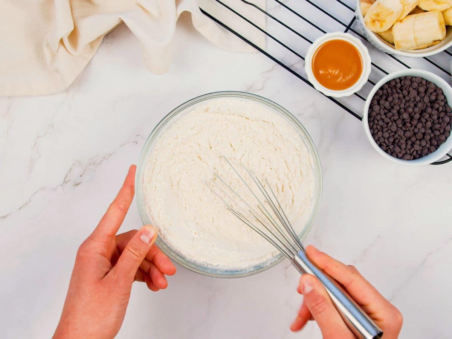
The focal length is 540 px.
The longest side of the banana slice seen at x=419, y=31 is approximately 5.9 cm.
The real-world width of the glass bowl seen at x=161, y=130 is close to 21.0 cm.
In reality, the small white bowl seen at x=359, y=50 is 7.6 cm wide.
